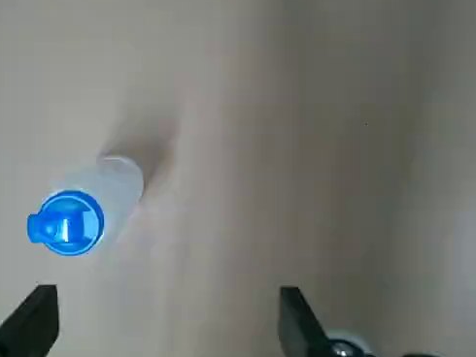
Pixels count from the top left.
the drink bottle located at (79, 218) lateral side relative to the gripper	left
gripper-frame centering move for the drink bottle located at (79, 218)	left by 10.1 cm and down by 2.1 cm
